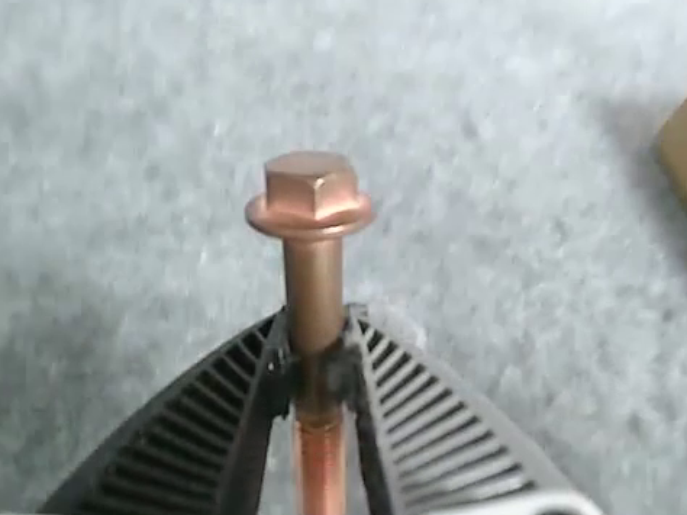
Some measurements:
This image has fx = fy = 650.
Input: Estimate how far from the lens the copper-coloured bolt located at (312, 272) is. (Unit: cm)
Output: 10.7 centimeters.
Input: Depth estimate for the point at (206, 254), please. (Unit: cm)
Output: 22.6 centimeters.
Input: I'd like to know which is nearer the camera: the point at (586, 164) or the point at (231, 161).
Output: The point at (231, 161).
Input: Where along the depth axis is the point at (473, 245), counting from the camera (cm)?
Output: 25.8 centimeters.
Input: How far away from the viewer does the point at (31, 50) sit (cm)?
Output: 26.2 centimeters.
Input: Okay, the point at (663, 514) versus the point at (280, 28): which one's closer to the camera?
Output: The point at (663, 514).
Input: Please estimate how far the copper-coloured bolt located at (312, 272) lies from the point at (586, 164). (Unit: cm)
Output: 23.5 centimeters.
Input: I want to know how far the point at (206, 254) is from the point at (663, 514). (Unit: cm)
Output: 17.0 centimeters.
